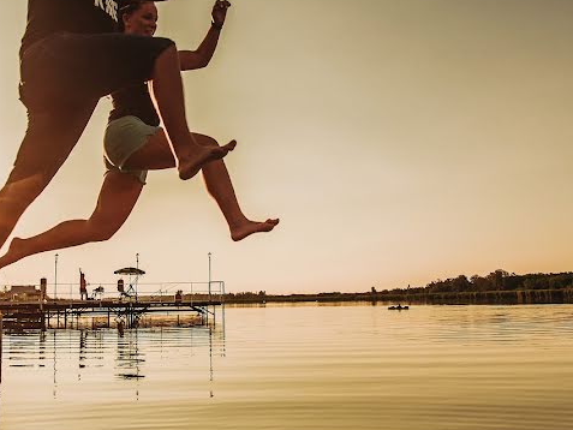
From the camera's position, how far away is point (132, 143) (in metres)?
3.60

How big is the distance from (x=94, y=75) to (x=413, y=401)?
714 centimetres

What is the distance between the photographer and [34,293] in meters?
61.9

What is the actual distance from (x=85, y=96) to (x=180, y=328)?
146 ft

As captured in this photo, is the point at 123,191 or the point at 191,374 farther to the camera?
the point at 191,374

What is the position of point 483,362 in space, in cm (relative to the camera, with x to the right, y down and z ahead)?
(421, 316, 1575)

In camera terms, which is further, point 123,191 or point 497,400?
point 497,400

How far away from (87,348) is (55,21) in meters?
23.9

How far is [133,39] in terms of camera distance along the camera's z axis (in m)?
2.83

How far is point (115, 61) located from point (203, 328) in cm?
4388

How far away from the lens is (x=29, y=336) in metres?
38.5

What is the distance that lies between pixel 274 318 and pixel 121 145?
71.5 m

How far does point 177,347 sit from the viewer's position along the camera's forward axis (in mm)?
25204

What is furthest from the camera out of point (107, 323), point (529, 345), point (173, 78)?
point (107, 323)

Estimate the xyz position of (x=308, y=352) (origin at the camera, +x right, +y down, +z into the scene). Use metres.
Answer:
(0.60, 3.99, 20.83)

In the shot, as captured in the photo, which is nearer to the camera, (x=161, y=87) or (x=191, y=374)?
(x=161, y=87)

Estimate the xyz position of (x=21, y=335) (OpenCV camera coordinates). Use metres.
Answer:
(-15.49, 7.04, 40.44)

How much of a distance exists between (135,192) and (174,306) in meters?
43.8

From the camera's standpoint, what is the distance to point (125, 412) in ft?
26.7

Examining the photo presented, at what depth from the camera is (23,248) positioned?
13.4 ft

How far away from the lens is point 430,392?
10105 millimetres

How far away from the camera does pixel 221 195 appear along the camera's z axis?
12.0 feet

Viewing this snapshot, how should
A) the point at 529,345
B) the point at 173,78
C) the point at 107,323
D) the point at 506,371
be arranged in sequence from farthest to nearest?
the point at 107,323 > the point at 529,345 > the point at 506,371 > the point at 173,78
